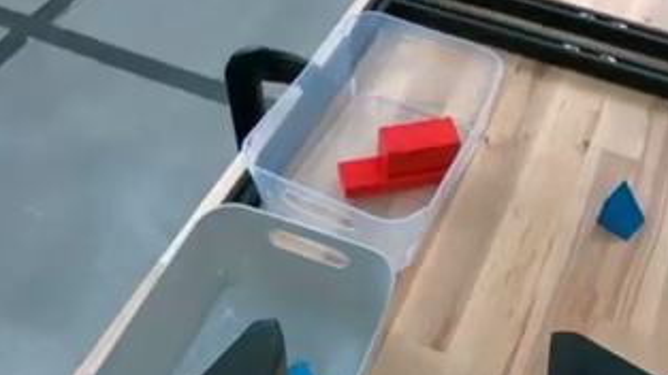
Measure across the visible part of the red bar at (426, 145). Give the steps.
Actual span ≈ 6.4 cm
Endpoints: (378, 153), (459, 141)
Apparent span = sqrt((459 - 378)^2 + (153 - 141)^2) = 82 px
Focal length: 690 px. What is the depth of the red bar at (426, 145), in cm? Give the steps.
Distance from the camera = focal length * actual span / apparent span = 690 * 6.4 / 82 = 53.9 cm
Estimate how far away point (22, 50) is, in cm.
192.1
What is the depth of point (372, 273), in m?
0.456
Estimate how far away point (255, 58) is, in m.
0.600
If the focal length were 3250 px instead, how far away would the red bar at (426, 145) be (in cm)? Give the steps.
Distance from the camera = focal length * actual span / apparent span = 3250 * 6.4 / 82 = 253.7 cm
